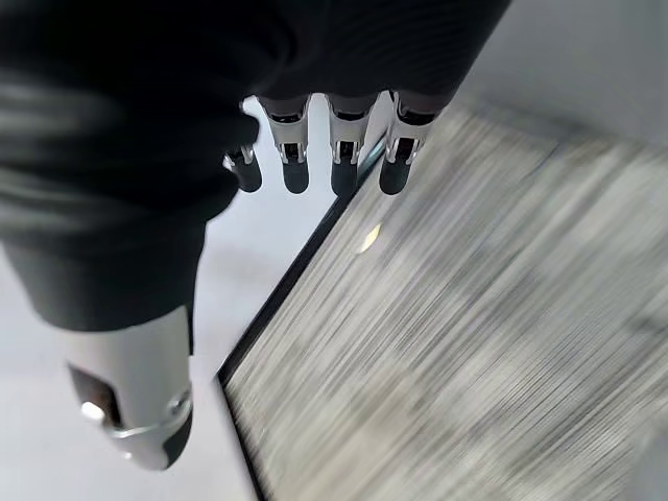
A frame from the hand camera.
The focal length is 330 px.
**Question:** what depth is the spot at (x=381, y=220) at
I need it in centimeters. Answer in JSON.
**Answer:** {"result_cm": 90.6}

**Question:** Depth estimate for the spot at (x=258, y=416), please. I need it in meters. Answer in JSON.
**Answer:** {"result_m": 1.076}

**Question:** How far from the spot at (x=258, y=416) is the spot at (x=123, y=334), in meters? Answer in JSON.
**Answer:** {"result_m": 1.133}

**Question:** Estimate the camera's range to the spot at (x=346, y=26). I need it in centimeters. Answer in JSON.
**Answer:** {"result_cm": 6.7}

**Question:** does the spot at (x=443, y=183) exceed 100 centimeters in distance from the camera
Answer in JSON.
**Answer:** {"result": false}

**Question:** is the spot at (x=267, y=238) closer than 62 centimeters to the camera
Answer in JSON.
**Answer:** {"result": false}

